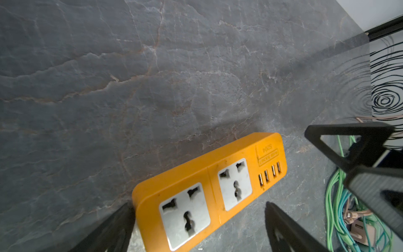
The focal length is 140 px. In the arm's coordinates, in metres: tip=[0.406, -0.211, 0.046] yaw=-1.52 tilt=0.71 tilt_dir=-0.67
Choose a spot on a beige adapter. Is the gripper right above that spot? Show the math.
Beige adapter: pixel (357, 231)
Spot straight below the gripper: (189, 200)
Offset right in the image ≈ 0.412 m
Offset up in the image ≈ -0.152 m
Image right, in the arm's axes = (cos(yaw), sin(yaw)) = (cos(-1.52), sin(-1.52)) = (0.051, -0.999)
Image up, in the arm's axes = (-sin(yaw), cos(yaw)) = (0.999, 0.051)
Move = offset right × image right + offset up × image up = 0.412 × (0.051, -0.999) + (-0.152) × (0.999, 0.051) = (-0.131, -0.419) m
Goal = tip + move = (0.406, -0.211) + (-0.131, -0.419) = (0.275, -0.630) m
Length of the move = √((-0.131)² + (-0.419)²) = 0.439 m
Lined up (within 0.02 m)? 0.439 ≥ 0.02, so no
